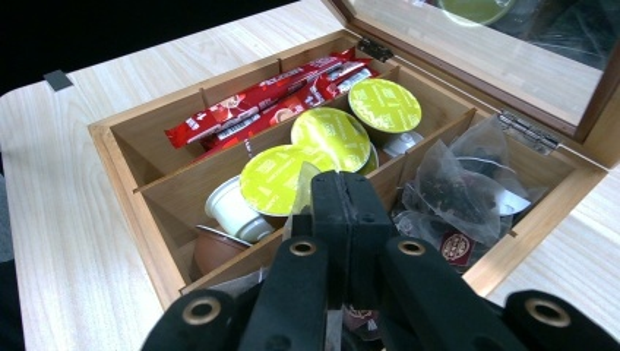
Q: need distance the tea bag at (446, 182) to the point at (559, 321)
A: Approximately 13.3 centimetres.
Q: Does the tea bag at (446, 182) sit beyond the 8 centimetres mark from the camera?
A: Yes.
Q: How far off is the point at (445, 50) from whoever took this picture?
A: Approximately 21.4 centimetres.
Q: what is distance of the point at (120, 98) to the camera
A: Approximately 35.9 centimetres.
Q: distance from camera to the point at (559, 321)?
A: Approximately 5.3 centimetres.
